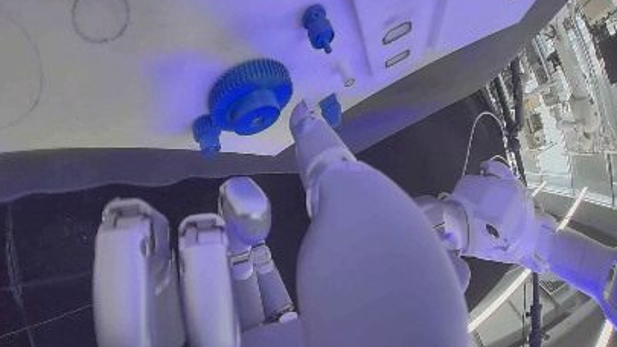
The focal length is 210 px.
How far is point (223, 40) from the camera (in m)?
0.090
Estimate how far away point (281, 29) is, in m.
0.100
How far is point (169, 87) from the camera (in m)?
0.099
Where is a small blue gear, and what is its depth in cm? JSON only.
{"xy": [250, 96], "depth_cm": 12.3}
